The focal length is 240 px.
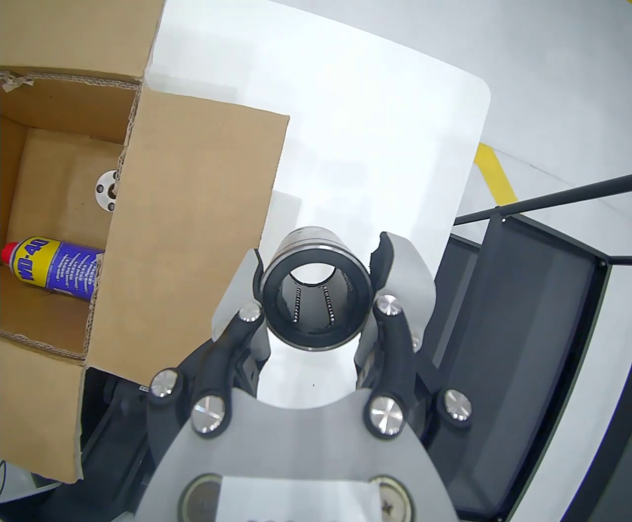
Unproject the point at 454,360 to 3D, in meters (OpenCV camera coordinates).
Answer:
(0.368, 0.266, 0.558)

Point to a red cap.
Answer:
(9, 253)

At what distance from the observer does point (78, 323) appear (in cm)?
23.7

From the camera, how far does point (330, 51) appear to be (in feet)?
1.115

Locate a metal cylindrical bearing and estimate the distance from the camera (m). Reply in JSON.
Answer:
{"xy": [317, 291], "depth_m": 0.150}

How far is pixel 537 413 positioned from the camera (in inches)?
22.27

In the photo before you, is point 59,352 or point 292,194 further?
point 292,194

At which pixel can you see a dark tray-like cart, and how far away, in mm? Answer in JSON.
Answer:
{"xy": [524, 317], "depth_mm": 565}

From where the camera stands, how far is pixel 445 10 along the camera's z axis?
99.3cm

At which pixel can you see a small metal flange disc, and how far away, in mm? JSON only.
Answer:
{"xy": [105, 190], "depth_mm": 308}

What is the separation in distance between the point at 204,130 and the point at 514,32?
5.562ft

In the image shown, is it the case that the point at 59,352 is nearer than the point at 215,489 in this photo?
No

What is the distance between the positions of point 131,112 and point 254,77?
8.73 inches

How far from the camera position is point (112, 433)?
615mm

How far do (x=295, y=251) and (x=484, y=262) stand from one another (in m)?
0.646

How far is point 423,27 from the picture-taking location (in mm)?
993

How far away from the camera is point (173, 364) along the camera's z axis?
183 mm

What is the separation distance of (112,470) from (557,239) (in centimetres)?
131.0

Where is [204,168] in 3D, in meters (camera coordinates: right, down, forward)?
(-0.076, -0.063, 0.177)

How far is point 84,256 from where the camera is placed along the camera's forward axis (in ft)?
0.923

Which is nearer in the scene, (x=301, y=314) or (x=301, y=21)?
(x=301, y=314)
